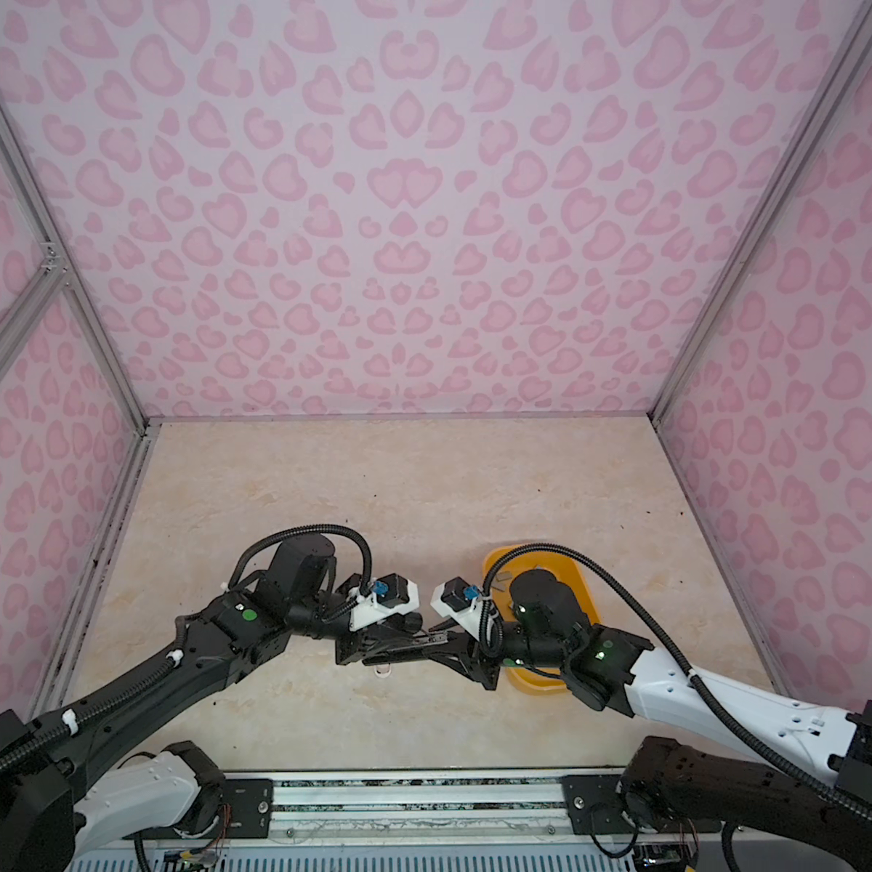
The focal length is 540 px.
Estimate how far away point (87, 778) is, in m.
0.43
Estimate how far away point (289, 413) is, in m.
1.27
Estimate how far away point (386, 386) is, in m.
1.21
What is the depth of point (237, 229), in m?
0.94
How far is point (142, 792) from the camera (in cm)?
55.6
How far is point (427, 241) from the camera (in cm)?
96.7
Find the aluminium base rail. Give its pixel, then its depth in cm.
(353, 822), 74.1 cm
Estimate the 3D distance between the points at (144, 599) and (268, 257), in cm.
64.7
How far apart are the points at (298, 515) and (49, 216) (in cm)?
66.3
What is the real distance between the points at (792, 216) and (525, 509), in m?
0.65
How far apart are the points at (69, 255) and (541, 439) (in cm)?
98.6
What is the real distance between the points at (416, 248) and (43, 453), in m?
0.75
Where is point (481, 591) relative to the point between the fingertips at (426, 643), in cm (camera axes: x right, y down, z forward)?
5.6, -9.8, -10.5
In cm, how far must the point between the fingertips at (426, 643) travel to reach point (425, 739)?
16.1
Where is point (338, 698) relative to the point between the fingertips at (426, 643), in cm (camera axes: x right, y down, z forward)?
-12.9, 11.1, 7.5
